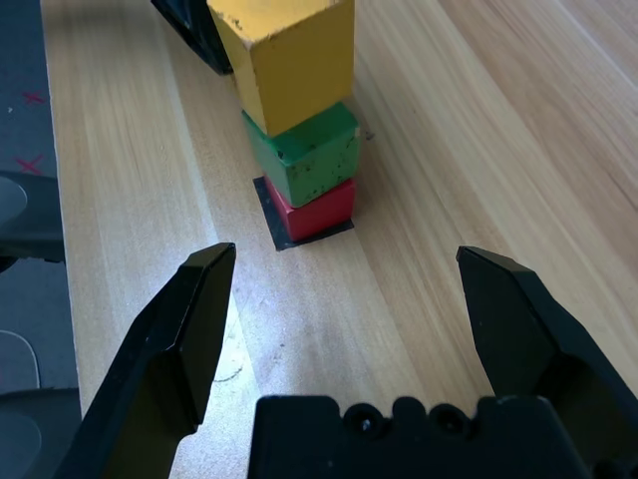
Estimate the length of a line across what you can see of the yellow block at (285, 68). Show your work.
Real span ≈ 4.1 cm
Opposite edges: (233, 68), (352, 68)
Span in pixels = 352 − 233 = 119 px
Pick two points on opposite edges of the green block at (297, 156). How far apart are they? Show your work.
Real span ≈ 5.2 cm
Opposite edges: (258, 160), (358, 151)
Span in pixels = √((358 − 258)² + (160 − 151)²) = 100 px
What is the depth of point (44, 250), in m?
0.409
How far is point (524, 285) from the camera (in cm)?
9.5
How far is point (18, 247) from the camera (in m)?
0.395
